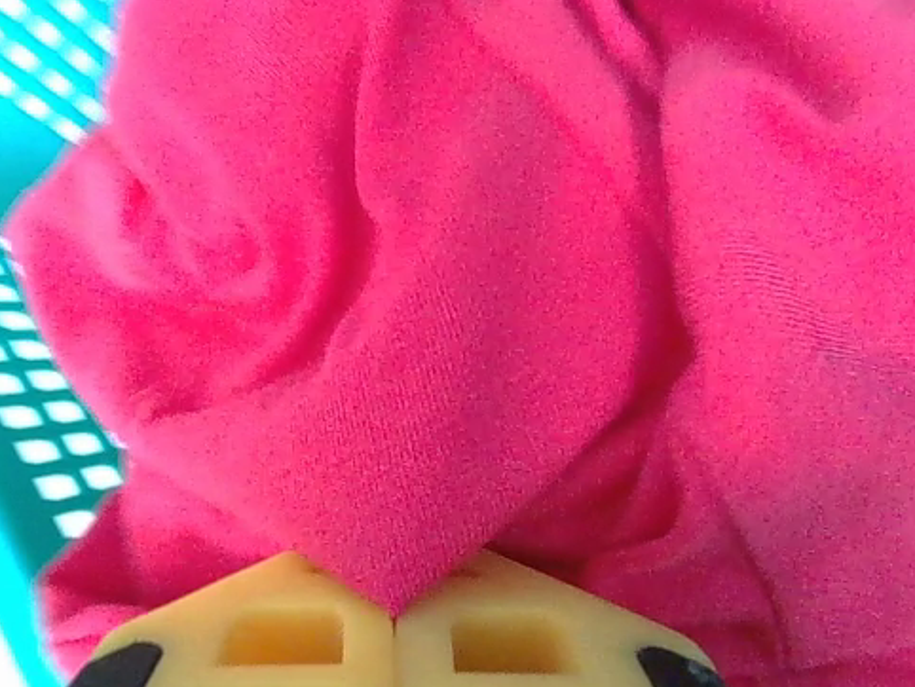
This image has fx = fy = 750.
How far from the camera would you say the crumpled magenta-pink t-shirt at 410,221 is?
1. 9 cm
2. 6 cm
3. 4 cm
1.
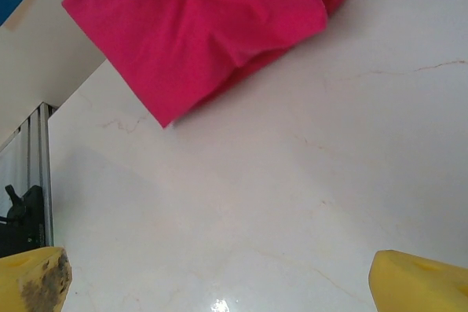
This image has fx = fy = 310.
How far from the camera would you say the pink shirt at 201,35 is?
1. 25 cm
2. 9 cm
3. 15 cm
1.
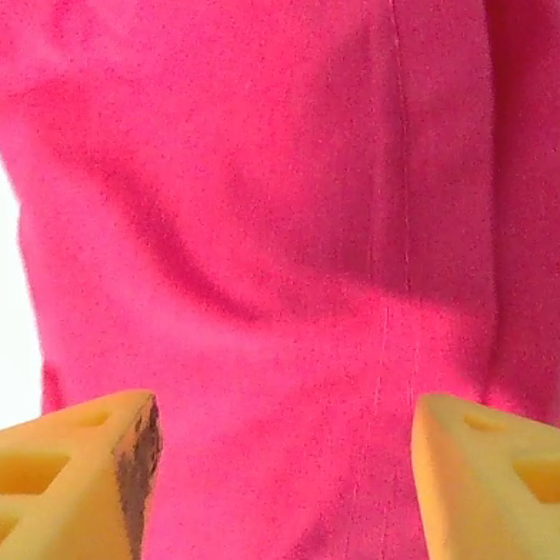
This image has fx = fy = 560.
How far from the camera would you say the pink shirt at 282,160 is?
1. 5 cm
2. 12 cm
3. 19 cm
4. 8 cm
2.
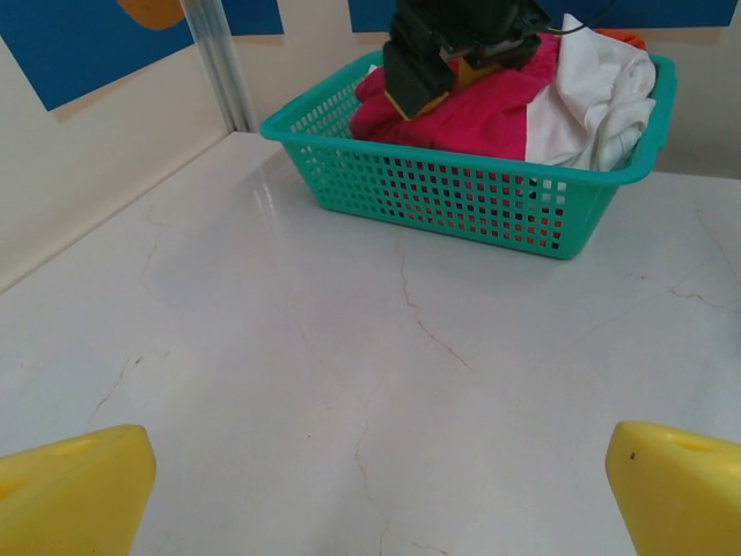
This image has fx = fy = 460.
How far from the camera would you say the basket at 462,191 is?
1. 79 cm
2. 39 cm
2.
